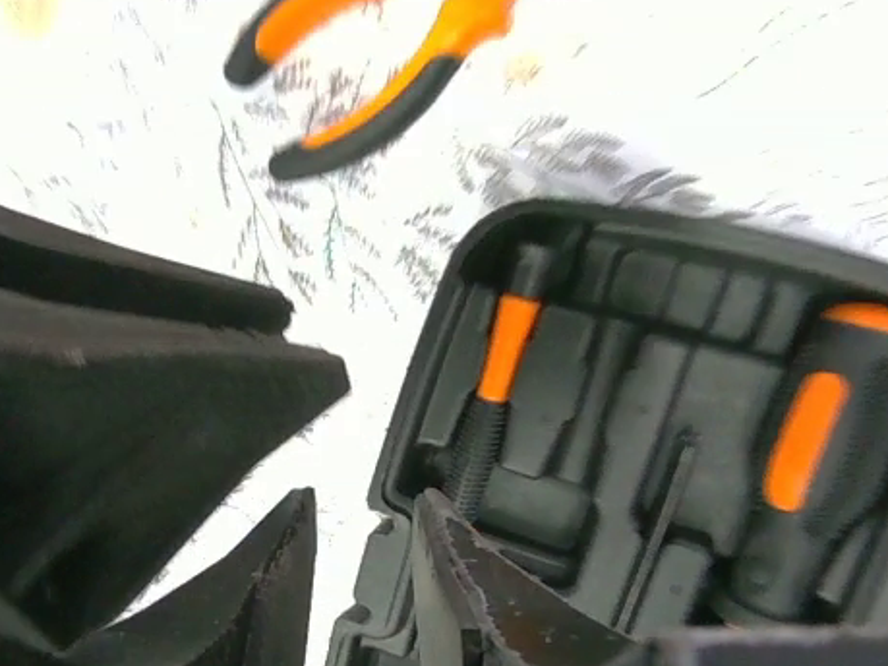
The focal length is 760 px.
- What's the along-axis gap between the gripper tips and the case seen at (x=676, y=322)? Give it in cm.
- 8.5 cm or so.
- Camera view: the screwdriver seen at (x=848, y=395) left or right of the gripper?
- Right for the screwdriver seen at (x=848, y=395).
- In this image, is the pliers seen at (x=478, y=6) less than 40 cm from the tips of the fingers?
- Yes.
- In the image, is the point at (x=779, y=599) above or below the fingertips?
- The point at (x=779, y=599) appears below the fingertips in the image.
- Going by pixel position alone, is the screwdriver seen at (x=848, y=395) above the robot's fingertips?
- Yes.
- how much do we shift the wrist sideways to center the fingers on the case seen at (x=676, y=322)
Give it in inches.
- My estimate is 3.7 in to the right.
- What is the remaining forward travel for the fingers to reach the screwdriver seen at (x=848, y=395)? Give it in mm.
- Estimated 46 mm.
